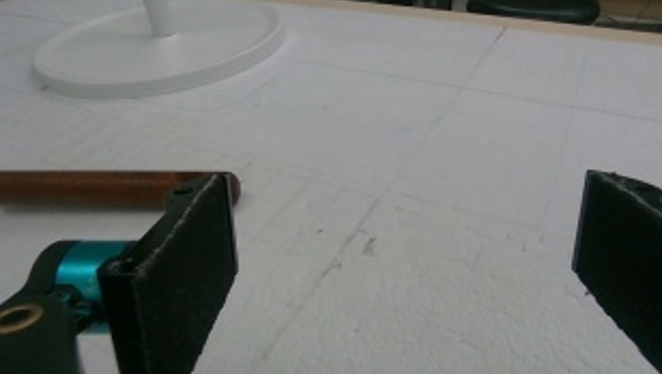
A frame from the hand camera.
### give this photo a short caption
open gripper above a white tabletop

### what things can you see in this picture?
a brown rod, a round white base with a post, and two black gripper fingers over a white surface with faint lines.

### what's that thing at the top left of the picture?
it's a round white base with a white post rising from it.

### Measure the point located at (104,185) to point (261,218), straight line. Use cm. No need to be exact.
8

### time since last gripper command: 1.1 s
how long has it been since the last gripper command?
1.1 s

